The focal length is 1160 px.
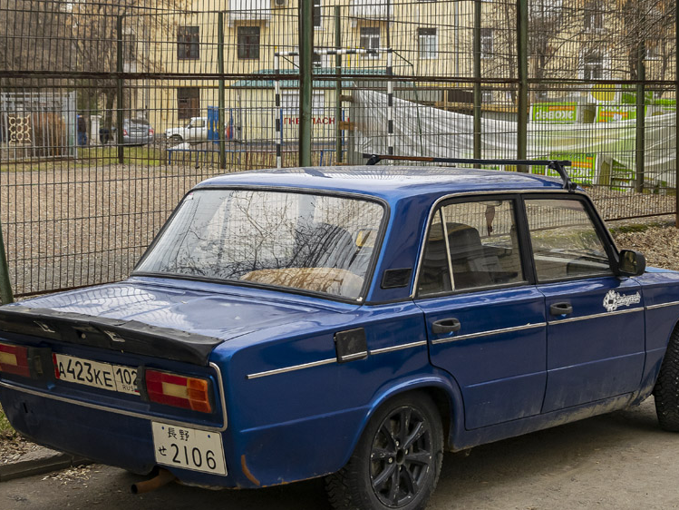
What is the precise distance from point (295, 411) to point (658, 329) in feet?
9.27

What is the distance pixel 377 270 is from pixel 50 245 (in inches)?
187

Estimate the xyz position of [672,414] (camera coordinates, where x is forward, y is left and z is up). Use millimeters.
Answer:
(6608, -1894, -906)

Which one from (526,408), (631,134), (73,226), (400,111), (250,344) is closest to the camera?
(250,344)

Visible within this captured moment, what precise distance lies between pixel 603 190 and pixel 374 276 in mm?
10641

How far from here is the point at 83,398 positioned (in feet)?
15.4

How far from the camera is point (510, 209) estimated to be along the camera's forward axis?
575cm

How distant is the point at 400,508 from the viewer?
4929 mm

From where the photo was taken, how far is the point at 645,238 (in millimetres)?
14505

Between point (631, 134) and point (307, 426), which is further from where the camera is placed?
point (631, 134)

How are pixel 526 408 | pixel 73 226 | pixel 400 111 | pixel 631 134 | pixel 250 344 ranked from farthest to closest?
pixel 631 134, pixel 400 111, pixel 73 226, pixel 526 408, pixel 250 344

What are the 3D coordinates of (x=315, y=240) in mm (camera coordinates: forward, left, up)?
(5176, 109, 63)

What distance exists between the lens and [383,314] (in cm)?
480

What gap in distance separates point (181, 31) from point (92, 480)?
4.61m

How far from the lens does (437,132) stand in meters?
12.1

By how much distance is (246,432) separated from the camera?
13.9ft

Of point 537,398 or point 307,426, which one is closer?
point 307,426

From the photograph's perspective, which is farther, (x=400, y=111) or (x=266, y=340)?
(x=400, y=111)

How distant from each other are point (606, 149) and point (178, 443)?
11481mm

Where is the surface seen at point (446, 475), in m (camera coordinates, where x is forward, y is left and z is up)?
(5.85, -0.54, -1.11)

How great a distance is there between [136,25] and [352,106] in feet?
10.3

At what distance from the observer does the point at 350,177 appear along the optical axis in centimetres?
561

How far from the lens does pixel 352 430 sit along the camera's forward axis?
4606 mm
